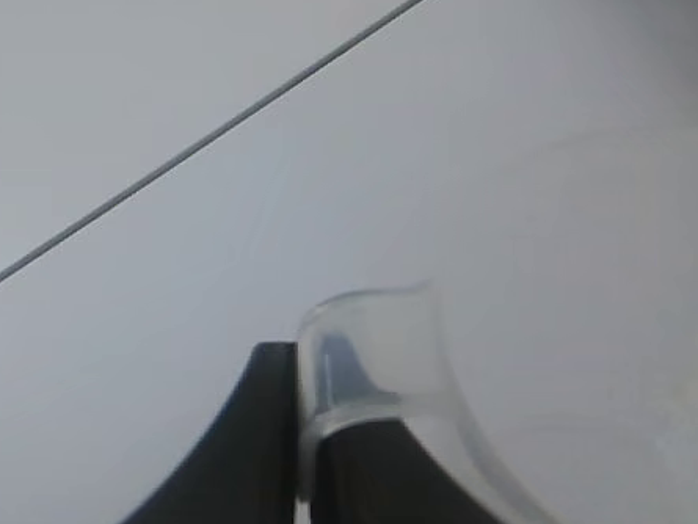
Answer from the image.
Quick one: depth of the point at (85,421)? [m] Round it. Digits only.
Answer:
0.52
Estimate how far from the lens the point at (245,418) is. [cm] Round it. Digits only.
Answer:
10
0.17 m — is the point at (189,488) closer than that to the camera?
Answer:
Yes.
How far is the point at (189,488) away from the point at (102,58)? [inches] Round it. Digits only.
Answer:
19
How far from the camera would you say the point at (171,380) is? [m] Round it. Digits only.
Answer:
0.52
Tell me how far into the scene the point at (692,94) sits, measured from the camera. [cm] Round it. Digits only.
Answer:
52
